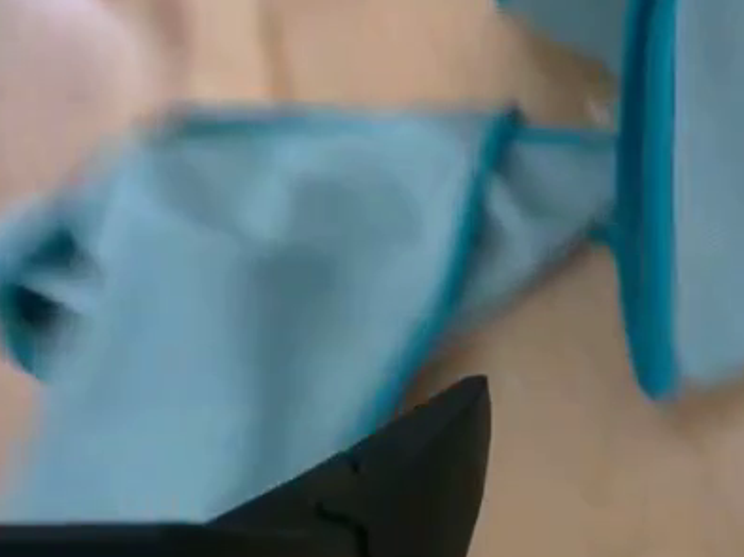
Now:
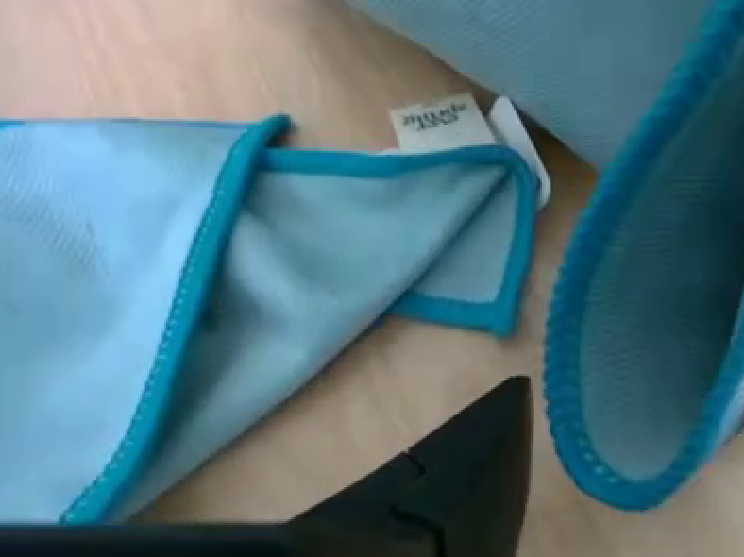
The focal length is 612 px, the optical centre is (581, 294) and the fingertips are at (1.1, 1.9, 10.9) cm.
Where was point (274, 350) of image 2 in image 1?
[513, 258]
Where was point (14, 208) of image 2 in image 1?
[345, 180]
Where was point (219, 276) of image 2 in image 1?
[480, 212]
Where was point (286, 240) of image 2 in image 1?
[518, 189]
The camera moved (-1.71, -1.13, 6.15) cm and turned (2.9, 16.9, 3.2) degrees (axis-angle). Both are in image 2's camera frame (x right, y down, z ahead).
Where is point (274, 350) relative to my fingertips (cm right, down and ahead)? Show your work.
Same point in image 1: (513, 258)
Lens distortion: small
Corrected for the turn = (513, 258) rotated by (-2.9, -16.9, -3.2) degrees = (317, 297)
Disparity in y = 297 - 350 = -53 px
Pixels from centre = 297 - 294 = 3 px
Depth = (focal length * move down - pixels from centre * move ahead) / disparity = (612 * (-1.13) - 3 * 6.15) / (-53) = (-691.56 - 18.45) / (-53) = -710.01 / (-53) = 13.4 cm
Right of the camera = (x - centre x) * depth / focal length = (274 - 581) * 13.4 / 612 = -6.7 cm
Down from the camera = (y - centre y) * depth / focal length = (350 - 294) * 13.4 / 612 = 1.2 cm
From the fingertips = (right, down, depth) - fingertips = (-6.7, 1.2, 13.4) - (1.1, 1.9, 10.9) = (-7.8, -0.7, 2.5) cm
Between the fingers? no
